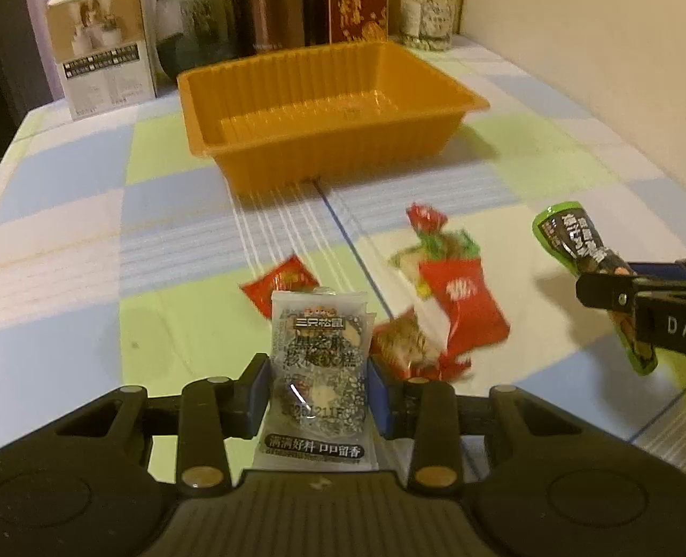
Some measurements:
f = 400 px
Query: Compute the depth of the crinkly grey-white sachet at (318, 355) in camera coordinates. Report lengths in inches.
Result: ~5.9 inches.
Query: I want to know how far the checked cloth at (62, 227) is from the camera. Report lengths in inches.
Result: ~11.8 inches.
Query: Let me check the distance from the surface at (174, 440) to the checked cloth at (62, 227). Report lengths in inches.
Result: ~9.5 inches.
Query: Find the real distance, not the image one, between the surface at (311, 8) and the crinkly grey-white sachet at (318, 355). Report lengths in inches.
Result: ~23.5 inches.
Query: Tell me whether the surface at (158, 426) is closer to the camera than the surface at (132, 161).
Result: Yes.
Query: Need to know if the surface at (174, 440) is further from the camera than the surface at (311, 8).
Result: No.
